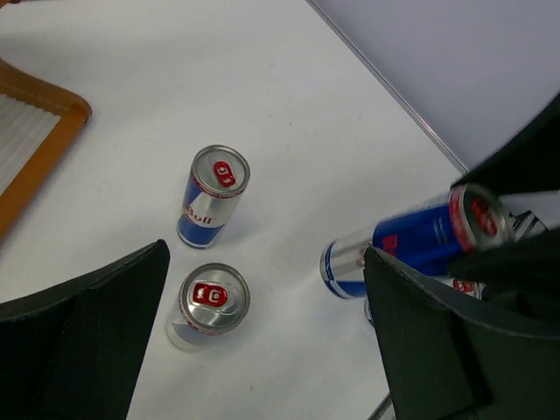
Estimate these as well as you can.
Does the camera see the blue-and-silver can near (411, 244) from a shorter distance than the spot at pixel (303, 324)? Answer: Yes.
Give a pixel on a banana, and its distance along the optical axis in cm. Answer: I can't find the banana in this picture.
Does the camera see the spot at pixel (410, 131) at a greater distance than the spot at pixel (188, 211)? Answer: Yes.
